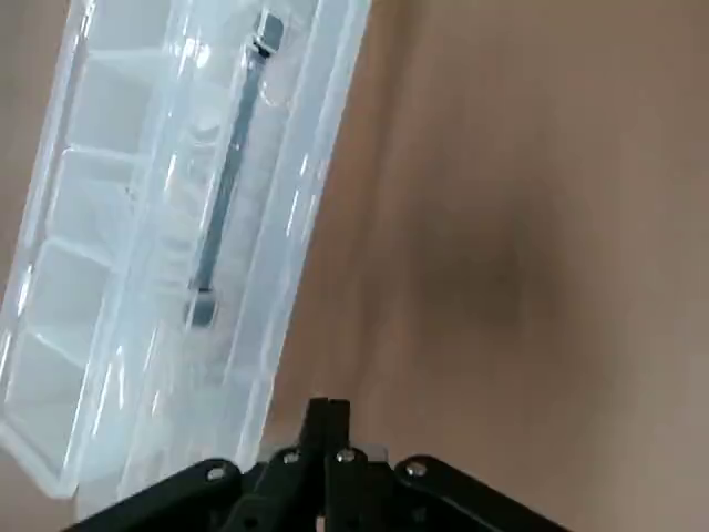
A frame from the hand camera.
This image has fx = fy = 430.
Relative to the camera, the point at (4, 181) sits at a depth of 51.1 cm.
Seen from the camera, the box seen at (167, 221) lies at a depth of 20.9 cm.
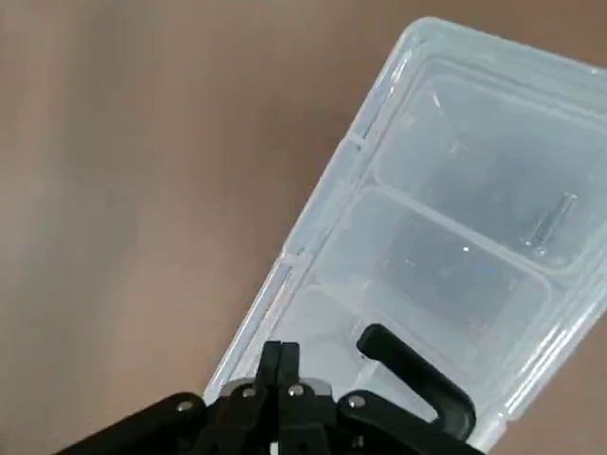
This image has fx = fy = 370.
Relative to the camera, the black handle seen at (418, 373) sits at a depth of 16.0 cm.
Seen from the camera, the point at (215, 417) lies at a depth of 9.8 cm.
